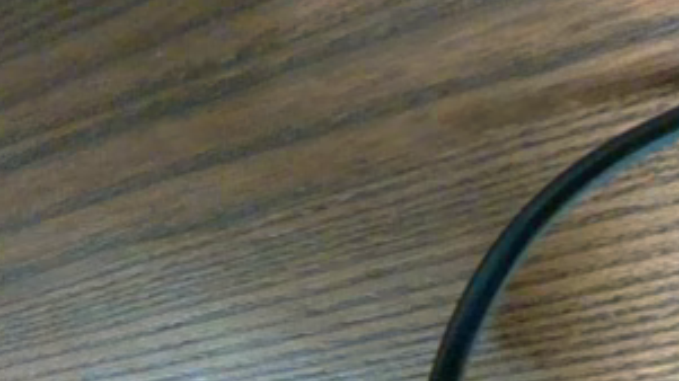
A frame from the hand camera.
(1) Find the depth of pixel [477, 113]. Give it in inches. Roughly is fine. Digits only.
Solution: 4
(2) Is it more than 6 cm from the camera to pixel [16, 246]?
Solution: Yes.
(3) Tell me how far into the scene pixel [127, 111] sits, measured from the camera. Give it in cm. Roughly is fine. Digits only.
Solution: 13
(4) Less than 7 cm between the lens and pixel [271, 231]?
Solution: No.
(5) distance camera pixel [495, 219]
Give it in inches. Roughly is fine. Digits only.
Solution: 4
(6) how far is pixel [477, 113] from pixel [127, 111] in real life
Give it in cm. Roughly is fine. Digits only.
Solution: 6
